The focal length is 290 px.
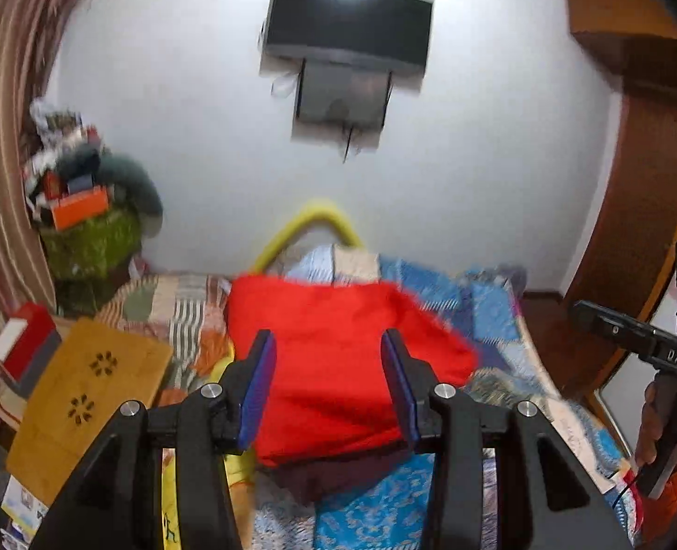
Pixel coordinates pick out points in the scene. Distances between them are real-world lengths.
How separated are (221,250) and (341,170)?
78.3cm

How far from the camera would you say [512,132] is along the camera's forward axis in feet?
4.22

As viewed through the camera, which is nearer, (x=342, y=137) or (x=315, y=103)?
(x=315, y=103)

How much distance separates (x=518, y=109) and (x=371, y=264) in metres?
1.38

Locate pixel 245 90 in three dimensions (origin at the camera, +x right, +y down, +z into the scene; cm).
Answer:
(-42.5, -84.7, 107.0)

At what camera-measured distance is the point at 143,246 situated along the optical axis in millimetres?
1398

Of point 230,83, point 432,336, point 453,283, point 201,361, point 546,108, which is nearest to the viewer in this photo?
point 432,336

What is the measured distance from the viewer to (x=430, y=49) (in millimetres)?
1023

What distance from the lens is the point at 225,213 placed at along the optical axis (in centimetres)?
138.4

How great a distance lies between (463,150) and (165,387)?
1639 mm

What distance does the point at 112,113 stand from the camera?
37.83 inches

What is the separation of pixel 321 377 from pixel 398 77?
4.529ft

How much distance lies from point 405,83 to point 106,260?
1636 millimetres

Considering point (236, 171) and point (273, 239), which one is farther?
point (273, 239)

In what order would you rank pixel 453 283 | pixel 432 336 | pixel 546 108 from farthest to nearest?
pixel 546 108
pixel 453 283
pixel 432 336

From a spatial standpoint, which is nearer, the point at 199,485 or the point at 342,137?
the point at 199,485

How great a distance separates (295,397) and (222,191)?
4.383 feet

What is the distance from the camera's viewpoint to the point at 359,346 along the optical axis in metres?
0.30

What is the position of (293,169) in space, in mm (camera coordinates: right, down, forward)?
(-216, -512, 1314)

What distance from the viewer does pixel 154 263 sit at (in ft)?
4.80

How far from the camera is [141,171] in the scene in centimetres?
106.0

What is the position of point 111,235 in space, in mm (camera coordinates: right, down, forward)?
(-1060, -174, 1018)

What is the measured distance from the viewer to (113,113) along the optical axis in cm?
96.4
